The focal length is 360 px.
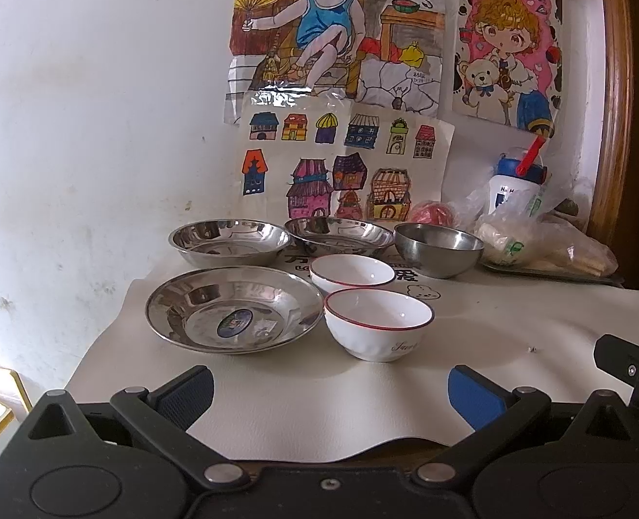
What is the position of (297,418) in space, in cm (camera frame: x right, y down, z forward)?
(-1.4, 9.7, 20.7)

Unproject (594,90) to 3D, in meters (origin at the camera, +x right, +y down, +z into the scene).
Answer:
(0.598, -0.388, 0.563)

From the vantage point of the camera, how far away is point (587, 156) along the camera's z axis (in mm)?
615

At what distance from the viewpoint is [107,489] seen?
47 millimetres

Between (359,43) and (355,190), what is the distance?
266mm

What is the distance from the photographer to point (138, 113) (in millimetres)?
553

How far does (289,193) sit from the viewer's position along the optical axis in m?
0.625

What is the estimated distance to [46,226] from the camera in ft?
1.954

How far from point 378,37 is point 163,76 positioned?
0.377 meters

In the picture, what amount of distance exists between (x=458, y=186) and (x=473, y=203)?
58mm

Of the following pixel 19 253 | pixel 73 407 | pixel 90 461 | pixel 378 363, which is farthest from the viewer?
pixel 19 253

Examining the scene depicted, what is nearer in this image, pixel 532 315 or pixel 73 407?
pixel 73 407

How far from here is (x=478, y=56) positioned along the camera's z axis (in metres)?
0.558

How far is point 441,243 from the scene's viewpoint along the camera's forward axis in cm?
49.9

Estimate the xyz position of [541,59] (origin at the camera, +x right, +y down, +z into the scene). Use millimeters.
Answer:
(447, -419, 559)

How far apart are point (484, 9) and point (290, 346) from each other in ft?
2.272

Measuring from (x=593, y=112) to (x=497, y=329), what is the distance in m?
0.630

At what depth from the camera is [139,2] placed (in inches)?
18.95

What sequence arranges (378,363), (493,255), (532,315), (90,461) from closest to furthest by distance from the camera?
1. (90,461)
2. (378,363)
3. (532,315)
4. (493,255)

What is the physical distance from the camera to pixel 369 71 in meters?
0.563

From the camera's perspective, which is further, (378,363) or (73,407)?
(378,363)

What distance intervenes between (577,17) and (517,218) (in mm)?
567

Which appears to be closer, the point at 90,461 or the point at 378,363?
the point at 90,461
